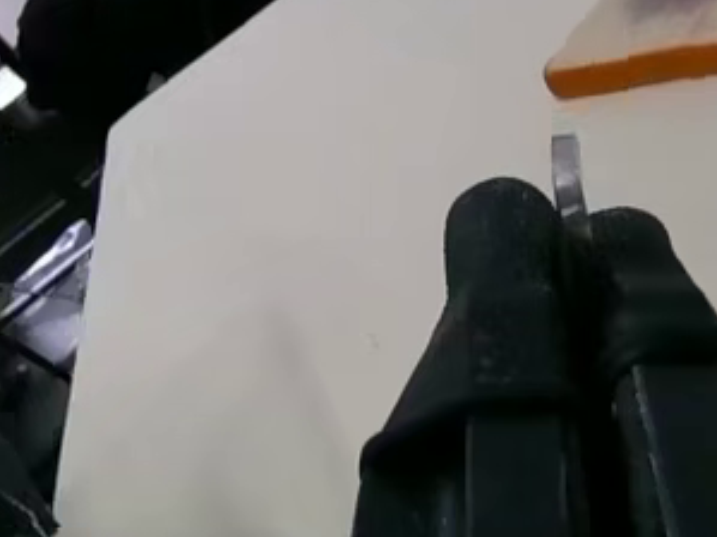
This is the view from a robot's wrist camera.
As far as I can tell, the surface at (274, 305) is 354 millimeters from the camera.
A string stretched from the surface at (274, 305) to the surface at (550, 312) would measure 283 millimeters.
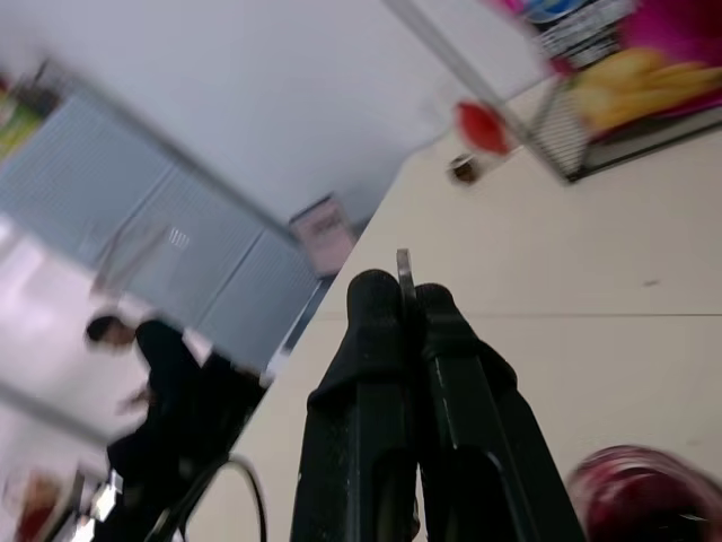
As far as I can tell, the surface at (677, 503) is 148 millimeters from the camera.
A string stretched from the surface at (386, 131) to the surface at (625, 473) would measure 817 millimeters.
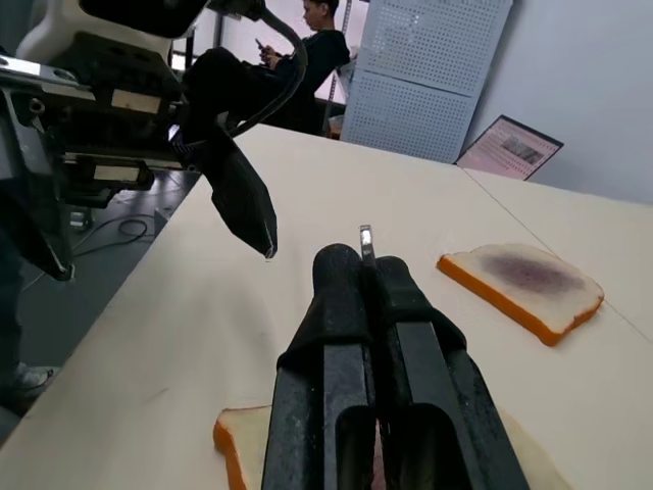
As far as I can tell, the surface at (211, 455) is 163 millimeters from the camera.
A string stretched from the surface at (468, 267) to the surface at (199, 338) would measure 227 millimeters.
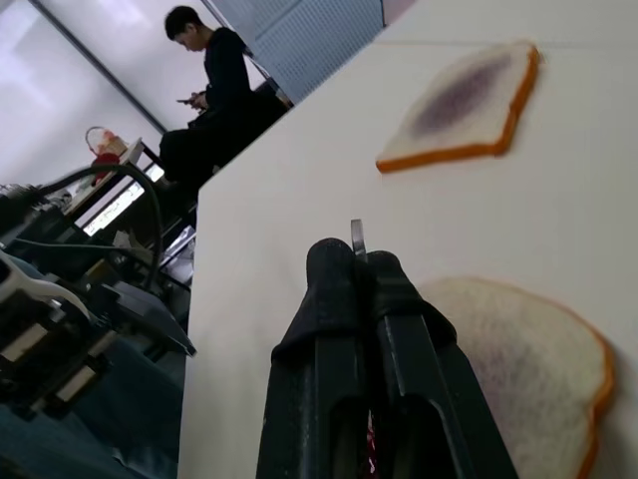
As far as I can tell, the surface at (283, 26) is 1356 millimeters from the camera.
A string stretched from the surface at (283, 26) to the surface at (388, 184) would measure 1260 millimeters.
